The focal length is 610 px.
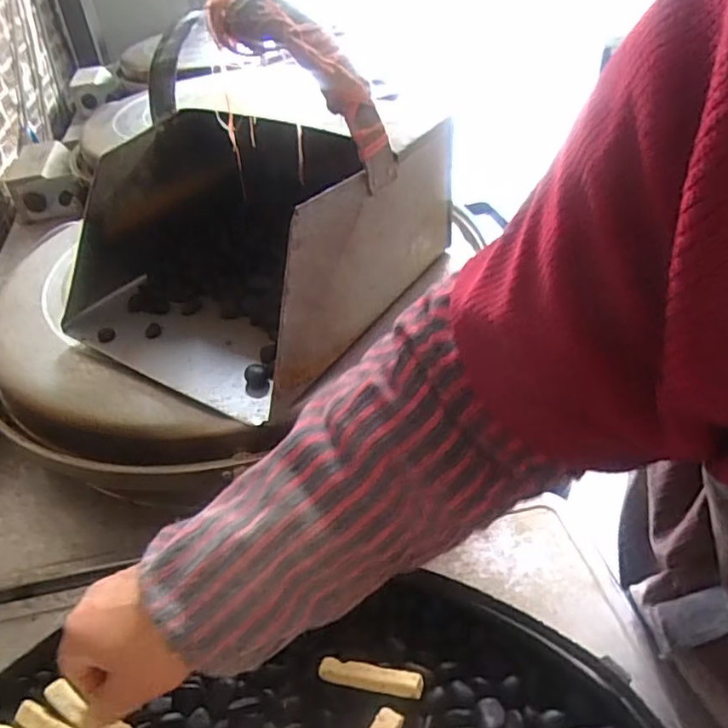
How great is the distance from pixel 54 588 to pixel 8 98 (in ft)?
4.20

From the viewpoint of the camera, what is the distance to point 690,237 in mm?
159

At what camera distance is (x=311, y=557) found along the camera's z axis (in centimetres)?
33.3

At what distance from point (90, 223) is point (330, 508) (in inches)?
17.13

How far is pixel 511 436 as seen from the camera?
1.042ft

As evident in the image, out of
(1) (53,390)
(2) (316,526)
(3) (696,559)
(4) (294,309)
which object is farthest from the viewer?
(1) (53,390)

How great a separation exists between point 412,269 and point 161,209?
283mm

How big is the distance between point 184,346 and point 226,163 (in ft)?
0.75

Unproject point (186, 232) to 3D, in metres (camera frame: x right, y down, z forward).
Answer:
(-0.201, -0.148, 0.668)

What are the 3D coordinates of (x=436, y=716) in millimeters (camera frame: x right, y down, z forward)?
(48, 239, 415)

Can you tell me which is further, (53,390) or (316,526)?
(53,390)

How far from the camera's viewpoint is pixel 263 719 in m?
0.42

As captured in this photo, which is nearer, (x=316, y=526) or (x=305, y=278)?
(x=316, y=526)

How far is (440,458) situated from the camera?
1.083 feet

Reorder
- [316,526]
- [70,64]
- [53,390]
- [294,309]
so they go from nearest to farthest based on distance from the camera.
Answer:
[316,526] < [294,309] < [53,390] < [70,64]

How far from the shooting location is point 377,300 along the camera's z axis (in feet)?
1.99

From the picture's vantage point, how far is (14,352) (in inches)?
23.96

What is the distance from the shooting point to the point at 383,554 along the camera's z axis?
0.34 metres

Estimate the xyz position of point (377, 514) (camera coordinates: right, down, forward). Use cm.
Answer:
(0.7, 8.2, 33.2)

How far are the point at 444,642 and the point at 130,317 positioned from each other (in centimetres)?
43.6

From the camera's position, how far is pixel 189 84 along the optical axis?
1354mm

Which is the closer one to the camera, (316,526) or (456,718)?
(316,526)

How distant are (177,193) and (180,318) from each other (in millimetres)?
147
